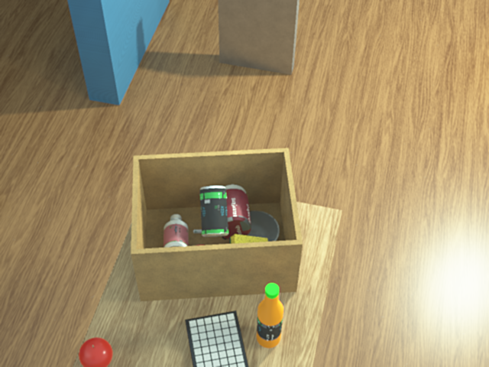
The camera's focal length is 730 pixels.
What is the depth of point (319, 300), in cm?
185.9
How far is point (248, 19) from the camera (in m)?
3.271
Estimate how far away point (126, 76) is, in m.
3.352
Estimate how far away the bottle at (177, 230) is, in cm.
188.6
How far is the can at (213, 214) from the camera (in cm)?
183.2
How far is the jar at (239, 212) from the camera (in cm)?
199.1
